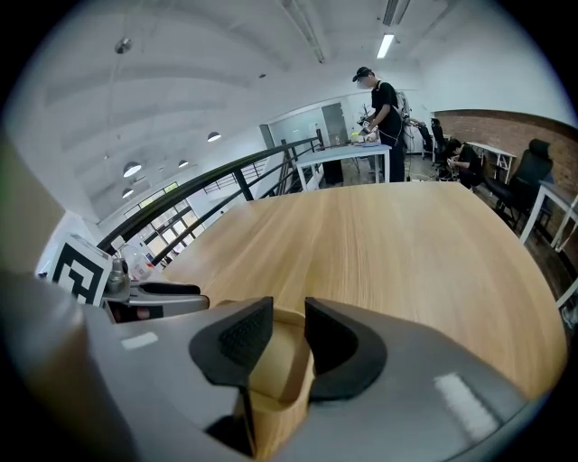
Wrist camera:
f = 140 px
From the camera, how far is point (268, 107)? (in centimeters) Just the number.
376.6
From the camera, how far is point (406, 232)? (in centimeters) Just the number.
25.3
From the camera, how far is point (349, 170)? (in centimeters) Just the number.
316.6
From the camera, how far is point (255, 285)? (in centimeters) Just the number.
27.7
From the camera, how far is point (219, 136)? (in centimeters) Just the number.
380.4
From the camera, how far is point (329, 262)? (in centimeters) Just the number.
26.9
